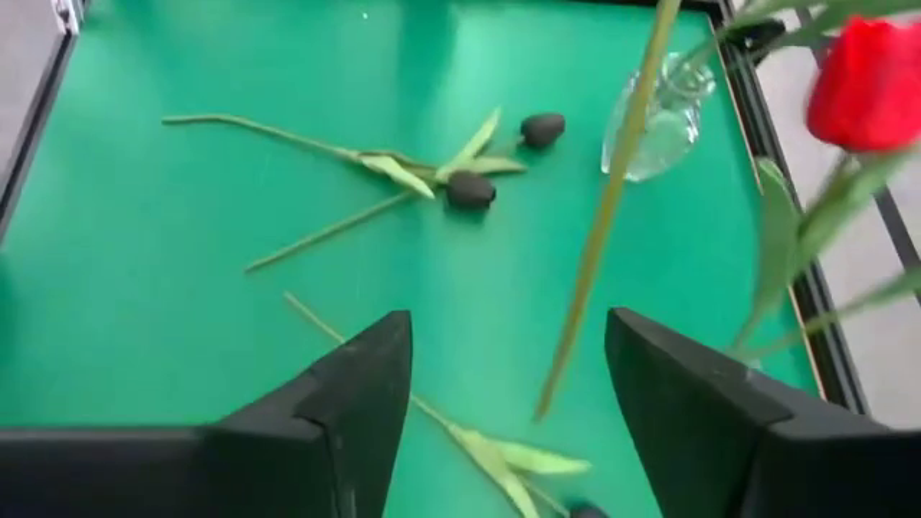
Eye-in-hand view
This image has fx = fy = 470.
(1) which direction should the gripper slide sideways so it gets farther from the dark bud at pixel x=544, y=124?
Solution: left
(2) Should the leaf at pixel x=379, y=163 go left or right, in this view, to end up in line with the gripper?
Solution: right
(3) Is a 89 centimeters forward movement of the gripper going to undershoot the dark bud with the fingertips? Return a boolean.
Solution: false
